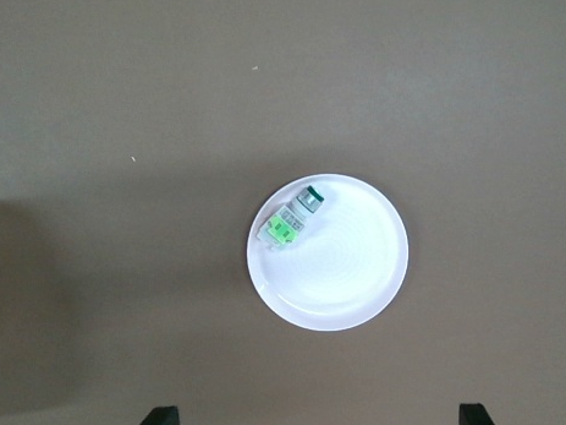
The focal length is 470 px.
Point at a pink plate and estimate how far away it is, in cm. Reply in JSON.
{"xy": [355, 277], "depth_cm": 56.5}
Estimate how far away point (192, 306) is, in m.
0.562
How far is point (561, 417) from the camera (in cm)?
62.9
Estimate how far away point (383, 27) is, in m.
0.512
